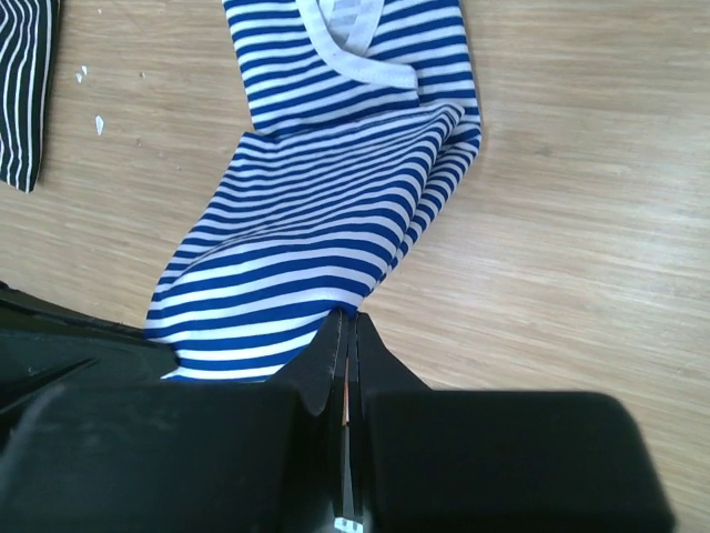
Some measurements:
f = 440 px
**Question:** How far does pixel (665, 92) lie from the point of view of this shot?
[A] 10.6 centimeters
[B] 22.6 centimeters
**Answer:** B

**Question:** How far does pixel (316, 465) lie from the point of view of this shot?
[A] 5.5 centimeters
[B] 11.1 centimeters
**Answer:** A

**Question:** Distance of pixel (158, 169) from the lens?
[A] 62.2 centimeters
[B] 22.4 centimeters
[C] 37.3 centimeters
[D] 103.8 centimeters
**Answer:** C

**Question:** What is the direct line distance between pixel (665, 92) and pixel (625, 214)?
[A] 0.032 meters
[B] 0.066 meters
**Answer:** B

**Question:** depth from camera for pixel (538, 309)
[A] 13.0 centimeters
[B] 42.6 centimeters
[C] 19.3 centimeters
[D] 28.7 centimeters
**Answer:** D

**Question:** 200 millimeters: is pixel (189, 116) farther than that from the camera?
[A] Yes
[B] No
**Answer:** A

